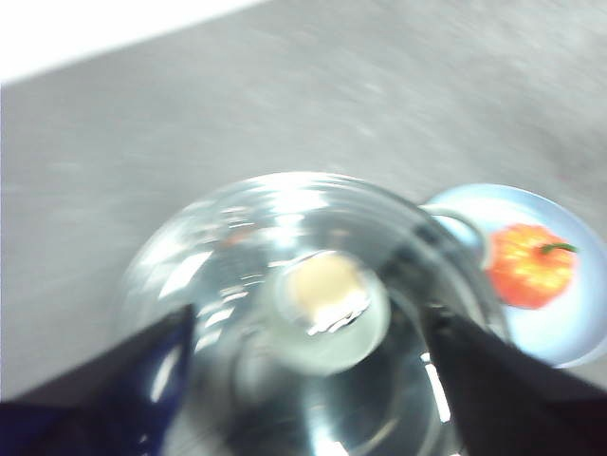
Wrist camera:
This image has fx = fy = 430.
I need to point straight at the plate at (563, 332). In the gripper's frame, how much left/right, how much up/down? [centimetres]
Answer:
Right 24.1cm, down 16.5cm
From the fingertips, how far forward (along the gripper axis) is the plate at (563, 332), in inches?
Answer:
9.3in
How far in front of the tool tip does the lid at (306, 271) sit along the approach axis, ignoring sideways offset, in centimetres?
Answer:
8.5cm
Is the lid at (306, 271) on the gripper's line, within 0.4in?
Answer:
No
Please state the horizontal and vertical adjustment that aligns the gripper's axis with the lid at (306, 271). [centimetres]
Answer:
Left 0.2cm, down 2.6cm
